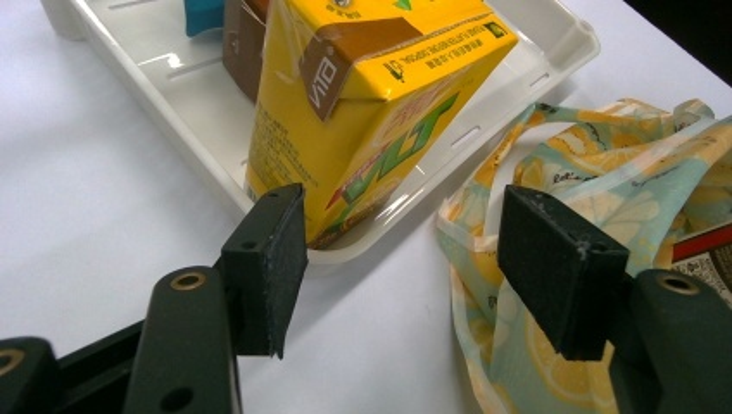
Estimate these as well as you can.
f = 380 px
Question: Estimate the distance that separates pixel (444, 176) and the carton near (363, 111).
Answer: Approximately 9.3 centimetres

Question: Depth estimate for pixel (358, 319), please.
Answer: Approximately 17.0 centimetres

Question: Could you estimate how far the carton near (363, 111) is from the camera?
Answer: Approximately 8.9 centimetres

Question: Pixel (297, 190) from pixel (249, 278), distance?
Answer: Approximately 4.7 centimetres

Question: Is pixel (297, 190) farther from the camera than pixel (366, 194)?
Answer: No

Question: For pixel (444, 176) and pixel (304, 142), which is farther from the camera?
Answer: Pixel (444, 176)

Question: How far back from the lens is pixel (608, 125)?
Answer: Approximately 24.2 centimetres

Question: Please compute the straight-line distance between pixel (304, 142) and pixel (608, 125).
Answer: Approximately 22.2 centimetres

